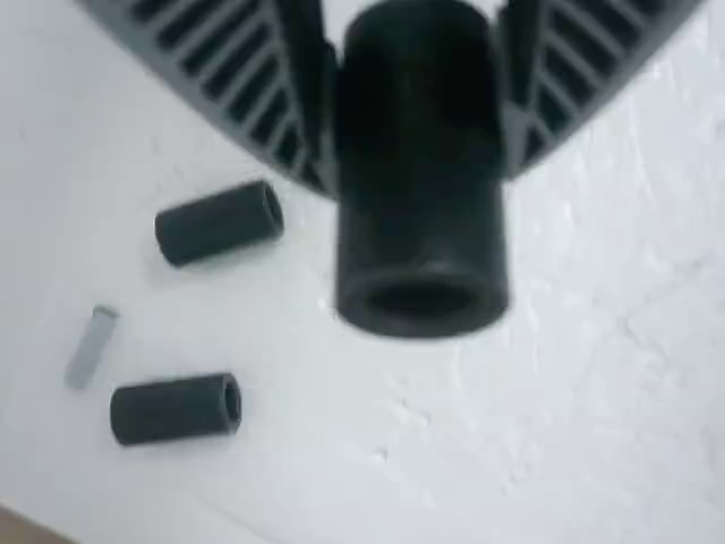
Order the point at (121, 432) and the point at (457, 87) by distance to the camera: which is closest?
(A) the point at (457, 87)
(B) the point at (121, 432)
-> (A)
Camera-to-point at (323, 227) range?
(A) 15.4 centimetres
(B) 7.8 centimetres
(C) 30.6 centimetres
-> (C)
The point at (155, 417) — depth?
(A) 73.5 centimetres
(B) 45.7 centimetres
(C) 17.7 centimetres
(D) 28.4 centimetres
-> (D)
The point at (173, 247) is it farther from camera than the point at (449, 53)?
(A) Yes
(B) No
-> (A)
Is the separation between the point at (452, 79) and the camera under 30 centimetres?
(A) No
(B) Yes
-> (B)
